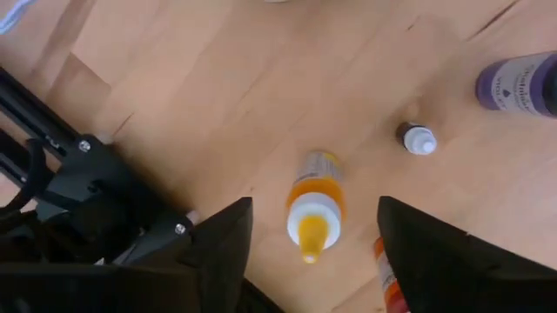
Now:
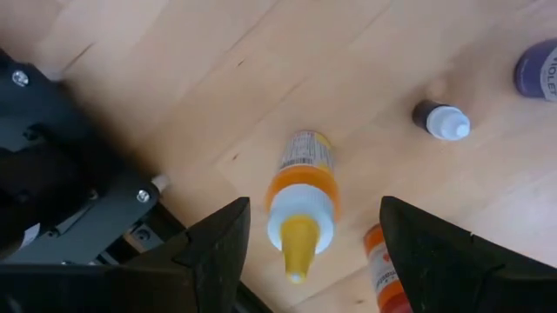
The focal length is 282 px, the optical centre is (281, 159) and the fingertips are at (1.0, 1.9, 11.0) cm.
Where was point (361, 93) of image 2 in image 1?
[350, 121]
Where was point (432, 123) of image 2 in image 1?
[407, 142]
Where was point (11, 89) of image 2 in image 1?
[78, 155]
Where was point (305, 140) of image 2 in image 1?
[314, 159]
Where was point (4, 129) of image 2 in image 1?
[74, 185]
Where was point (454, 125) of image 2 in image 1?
[422, 143]
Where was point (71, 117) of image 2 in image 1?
[121, 171]
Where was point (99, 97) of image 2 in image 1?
[141, 154]
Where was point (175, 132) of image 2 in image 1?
[202, 173]
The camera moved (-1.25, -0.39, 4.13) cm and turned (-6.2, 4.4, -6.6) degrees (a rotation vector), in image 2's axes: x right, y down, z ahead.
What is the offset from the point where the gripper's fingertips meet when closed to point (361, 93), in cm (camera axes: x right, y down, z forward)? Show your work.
In image 1: (350, 121)
Lens distortion: small
Without the rotation = (350, 121) rotated by (6.2, -4.4, 6.6) degrees = (334, 97)
Shift in x = 334 − 361 = -27 px
Pixels from centre = 334 − 281 = 53 px
Depth = (focal length × move right − pixels from centre × move ahead) / shift = (282 × (-1.25) − 53 × 4.13) / (-27) = (-352.5 − 218.89) / (-27) = -571.39 / (-27) = 21.2 cm
Right of the camera = (x − centre x) × depth / focal length = (361 − 281) × 21.2 / 282 = 6.0 cm
Down from the camera = (y − centre y) × depth / focal length = (93 − 159) × 21.2 / 282 = -5.0 cm
From the fingertips = (right, down, depth) − fingertips = (6.0, -5.0, 21.2) − (1.0, 1.9, 11.0) = (5.0, -6.9, 10.2) cm
Between the fingers? no
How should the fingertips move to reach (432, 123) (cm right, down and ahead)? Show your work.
In image 1: (407, 142)
Lens distortion: small
Without the rotation = (407, 142) rotated by (6.2, -4.4, 6.6) degrees = (386, 125)
Shift in x = 386 − 432 = -46 px
Pixels from centre = 386 − 281 = 105 px
Depth = (focal length × move right − pixels from centre × move ahead) / shift = (282 × (-1.25) − 105 × 4.13) / (-46) = (-352.5 − 433.65) / (-46) = -786.15 / (-46) = 17.1 cm
Right of the camera = (x − centre x) × depth / focal length = (432 − 281) × 17.1 / 282 = 9.2 cm
Down from the camera = (y − centre y) × depth / focal length = (123 − 159) × 17.1 / 282 = -2.2 cm
From the fingertips = (right, down, depth) − fingertips = (9.2, -2.2, 17.1) − (1.0, 1.9, 11.0) = (8.2, -4.1, 6.1) cm
Between the fingers? no
